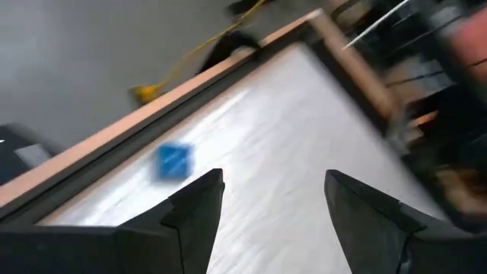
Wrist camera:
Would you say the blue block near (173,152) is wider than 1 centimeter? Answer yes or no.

Yes.

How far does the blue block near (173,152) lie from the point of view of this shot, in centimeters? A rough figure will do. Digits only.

25

